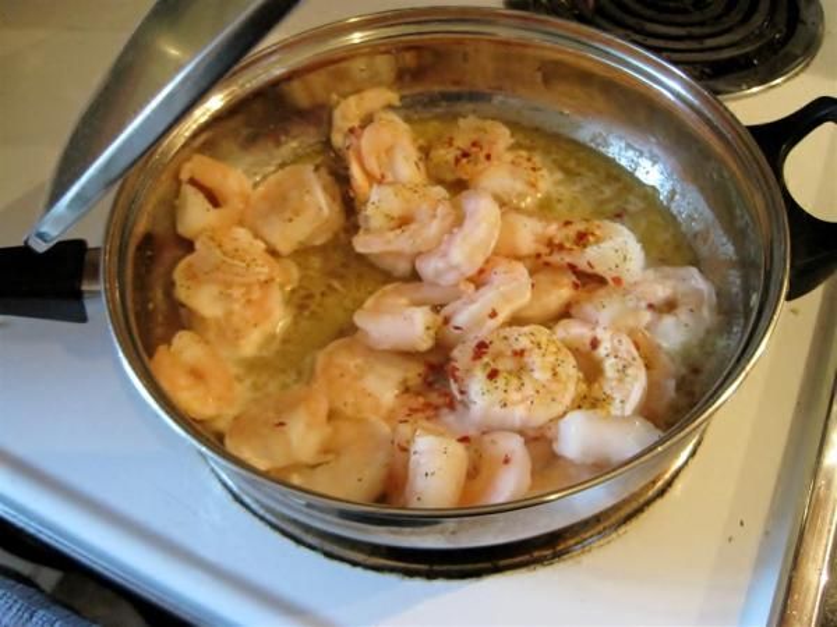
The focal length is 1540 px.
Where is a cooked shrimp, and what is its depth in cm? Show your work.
Location: (656, 305)
Edges: (571, 308), (716, 305)
Size in pixels = √((716 - 571)² + (308 - 305)²) = 145 px
Physical size ≈ 6.5 cm
Distance = focal length · physical size / size in pixels = 1540 · 6.5 / 145 = 69.0 cm
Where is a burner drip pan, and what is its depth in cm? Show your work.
Location: (470, 558)
Edges: (244, 507), (671, 482)
Size in pixels = √((671 - 244)² + (507 - 482)²) = 428 px
Physical size ≈ 17.2 cm
Distance = focal length · physical size / size in pixels = 1540 · 17.2 / 428 = 61.9 cm
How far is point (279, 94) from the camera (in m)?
0.753
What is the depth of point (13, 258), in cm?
65.7
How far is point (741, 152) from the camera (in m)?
0.688
